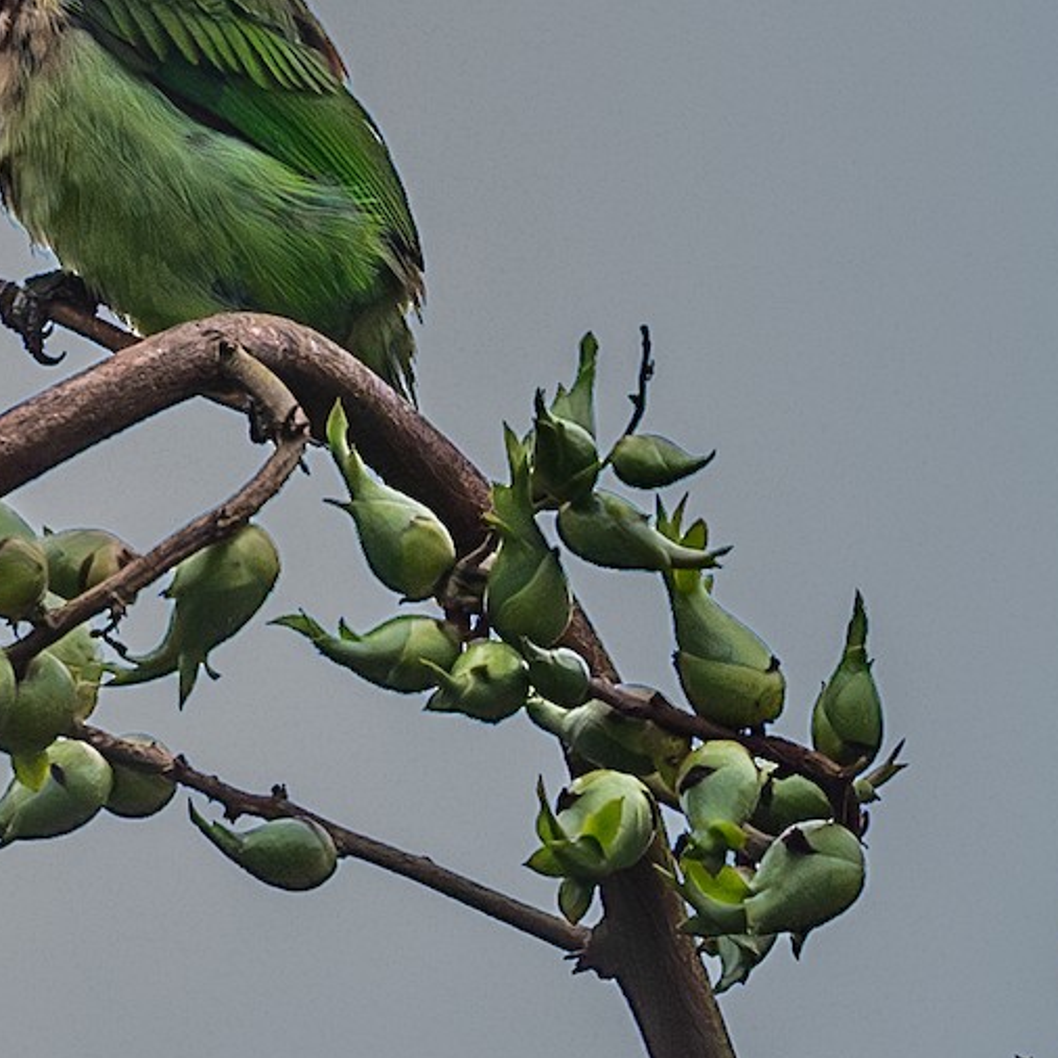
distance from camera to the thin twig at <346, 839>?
roughly 85.0 cm
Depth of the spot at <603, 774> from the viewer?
roughly 81.5 cm
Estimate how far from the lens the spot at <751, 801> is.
roughly 79.8 cm
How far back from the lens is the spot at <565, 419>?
roughly 78.6 cm
